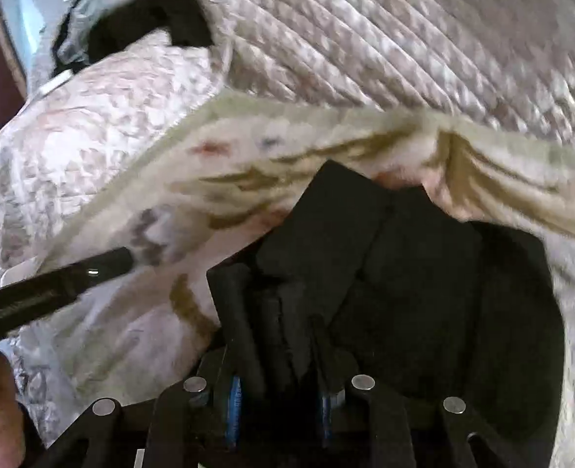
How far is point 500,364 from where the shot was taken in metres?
0.12

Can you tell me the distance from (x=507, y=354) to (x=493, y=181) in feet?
0.66

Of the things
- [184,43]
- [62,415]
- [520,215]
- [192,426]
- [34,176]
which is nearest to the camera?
[192,426]

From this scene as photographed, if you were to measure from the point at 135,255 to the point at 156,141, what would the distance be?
227mm

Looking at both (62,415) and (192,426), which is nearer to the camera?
(192,426)

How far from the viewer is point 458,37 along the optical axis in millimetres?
316

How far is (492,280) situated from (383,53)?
37.0cm

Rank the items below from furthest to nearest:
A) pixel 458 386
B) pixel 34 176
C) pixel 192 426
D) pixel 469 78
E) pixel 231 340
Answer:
pixel 469 78 > pixel 34 176 > pixel 458 386 > pixel 231 340 > pixel 192 426

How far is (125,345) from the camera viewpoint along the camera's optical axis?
0.608 ft

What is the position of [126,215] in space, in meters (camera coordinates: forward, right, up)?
(0.301, -0.178, 0.022)

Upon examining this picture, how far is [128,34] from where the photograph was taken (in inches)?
16.32

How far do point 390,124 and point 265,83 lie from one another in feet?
0.81

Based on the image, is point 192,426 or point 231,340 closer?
point 192,426

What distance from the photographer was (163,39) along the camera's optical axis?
1.374 feet

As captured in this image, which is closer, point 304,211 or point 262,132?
point 304,211

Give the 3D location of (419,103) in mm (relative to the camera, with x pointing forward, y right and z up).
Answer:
(392, 199, 196)

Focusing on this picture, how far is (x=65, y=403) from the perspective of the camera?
15.5cm

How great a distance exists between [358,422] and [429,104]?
447 mm

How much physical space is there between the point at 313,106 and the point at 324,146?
14.7 cm

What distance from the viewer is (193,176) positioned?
1.100ft

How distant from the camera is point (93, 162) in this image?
337 millimetres

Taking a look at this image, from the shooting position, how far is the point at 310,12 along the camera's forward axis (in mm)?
388

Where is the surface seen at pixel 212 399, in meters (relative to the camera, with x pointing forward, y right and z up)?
(0.069, -0.019, -0.043)
